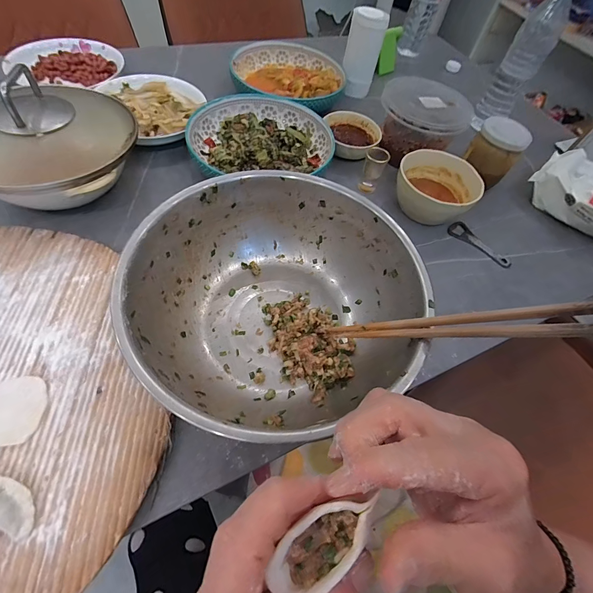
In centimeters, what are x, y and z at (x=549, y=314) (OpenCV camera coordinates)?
(16.4, 1.2, 20.6)

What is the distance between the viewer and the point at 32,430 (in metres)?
0.27

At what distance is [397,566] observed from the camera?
0.384ft

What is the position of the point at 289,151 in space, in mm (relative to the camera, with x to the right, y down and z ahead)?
(-11, -218, 477)

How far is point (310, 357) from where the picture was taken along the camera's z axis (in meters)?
0.32

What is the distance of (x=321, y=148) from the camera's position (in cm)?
50.4

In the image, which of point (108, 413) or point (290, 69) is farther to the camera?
point (290, 69)

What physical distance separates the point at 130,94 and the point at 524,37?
665 mm

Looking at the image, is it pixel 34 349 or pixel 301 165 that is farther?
pixel 301 165

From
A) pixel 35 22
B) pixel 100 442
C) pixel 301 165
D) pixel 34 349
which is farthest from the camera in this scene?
pixel 35 22

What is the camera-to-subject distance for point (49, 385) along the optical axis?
0.28 meters

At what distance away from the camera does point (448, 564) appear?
0.413 feet

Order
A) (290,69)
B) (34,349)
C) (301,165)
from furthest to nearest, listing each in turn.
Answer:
(290,69)
(301,165)
(34,349)

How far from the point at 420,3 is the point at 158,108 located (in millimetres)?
636

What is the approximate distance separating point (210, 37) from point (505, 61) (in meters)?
0.82

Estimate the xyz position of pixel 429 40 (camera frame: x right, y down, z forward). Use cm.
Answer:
(31.2, -60.2, 74.4)

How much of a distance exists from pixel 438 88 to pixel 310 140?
0.23 metres

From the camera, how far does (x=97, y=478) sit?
255 millimetres

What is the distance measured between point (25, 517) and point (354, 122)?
25.35 inches

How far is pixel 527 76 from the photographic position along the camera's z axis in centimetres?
55.0

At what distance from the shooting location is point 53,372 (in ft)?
0.96

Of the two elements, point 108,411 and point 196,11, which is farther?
point 196,11

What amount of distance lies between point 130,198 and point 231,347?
0.27 metres
